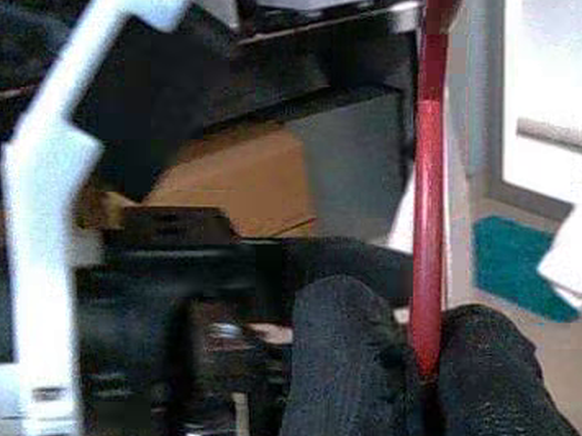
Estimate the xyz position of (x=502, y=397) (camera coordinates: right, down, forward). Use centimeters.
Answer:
(2.2, 1.9, 6.6)

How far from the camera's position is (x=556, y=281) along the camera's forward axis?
0.58 meters

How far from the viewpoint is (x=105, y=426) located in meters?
0.15

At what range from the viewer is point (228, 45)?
15.0 cm

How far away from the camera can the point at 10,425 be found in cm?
15.1

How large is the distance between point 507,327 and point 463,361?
12 millimetres

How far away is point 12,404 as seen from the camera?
0.15 m

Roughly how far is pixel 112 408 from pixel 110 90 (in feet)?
0.23

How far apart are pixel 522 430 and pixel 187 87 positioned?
4.29 inches

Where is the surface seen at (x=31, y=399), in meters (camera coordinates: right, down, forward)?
(-0.055, 0.039, 0.144)

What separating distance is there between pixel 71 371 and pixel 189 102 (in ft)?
0.21

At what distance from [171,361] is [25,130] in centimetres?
5.8

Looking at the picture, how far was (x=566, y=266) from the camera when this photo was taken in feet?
1.91

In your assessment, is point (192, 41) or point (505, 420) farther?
point (192, 41)

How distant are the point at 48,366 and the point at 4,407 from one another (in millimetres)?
17

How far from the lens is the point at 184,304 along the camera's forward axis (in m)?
0.16

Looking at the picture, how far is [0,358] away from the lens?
15.0cm

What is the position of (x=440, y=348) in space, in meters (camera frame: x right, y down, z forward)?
(0.019, 0.017, 0.082)

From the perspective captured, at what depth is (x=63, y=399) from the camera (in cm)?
14.6

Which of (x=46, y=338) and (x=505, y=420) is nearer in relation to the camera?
(x=505, y=420)
